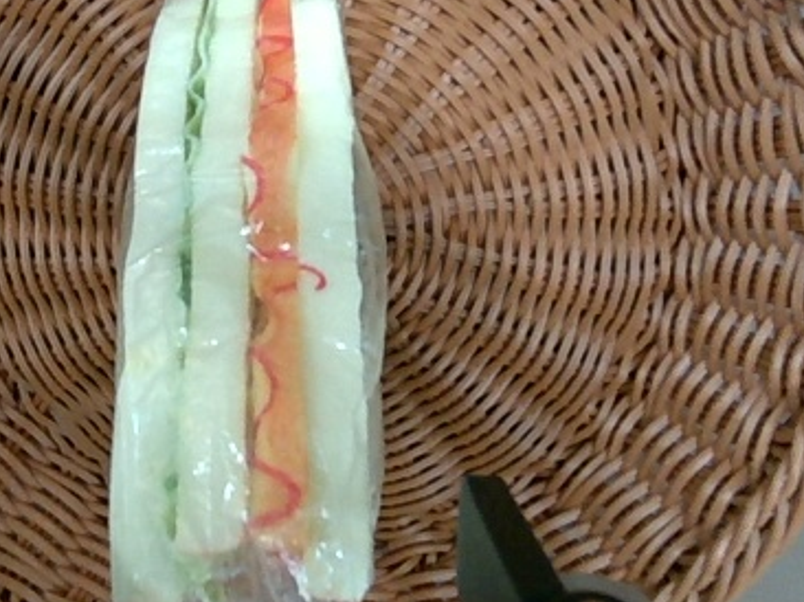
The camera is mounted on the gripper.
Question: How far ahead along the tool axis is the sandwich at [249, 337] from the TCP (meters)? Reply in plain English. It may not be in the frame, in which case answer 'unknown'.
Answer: For the fingertips to be even with the sandwich at [249, 337], the arm must advance 0.008 meters.

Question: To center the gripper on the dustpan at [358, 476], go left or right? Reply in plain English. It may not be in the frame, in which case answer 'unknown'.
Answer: unknown

